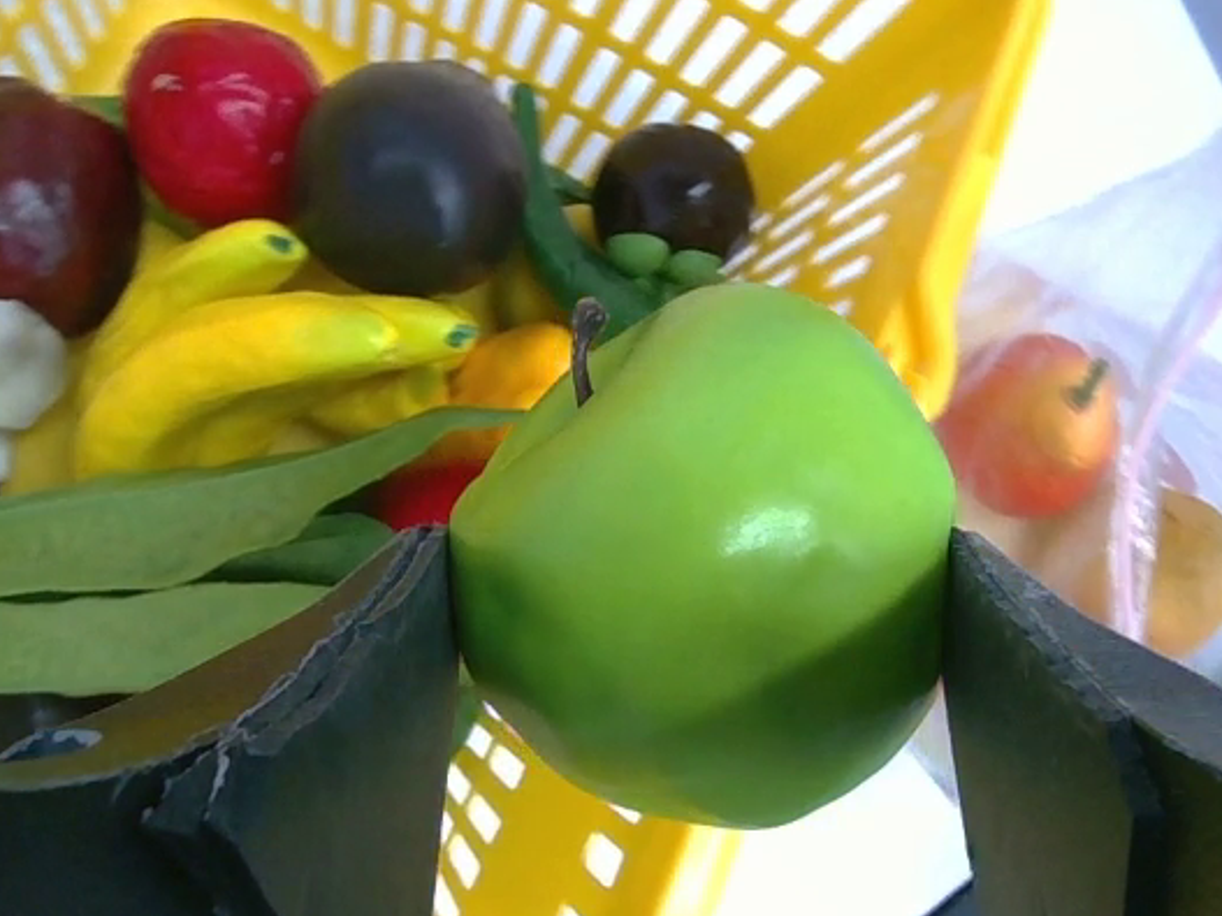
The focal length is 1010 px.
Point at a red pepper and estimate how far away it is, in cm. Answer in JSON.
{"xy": [226, 84], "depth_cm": 32.6}
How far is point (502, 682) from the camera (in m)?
0.129
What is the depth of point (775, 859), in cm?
46.8
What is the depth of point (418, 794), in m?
0.111
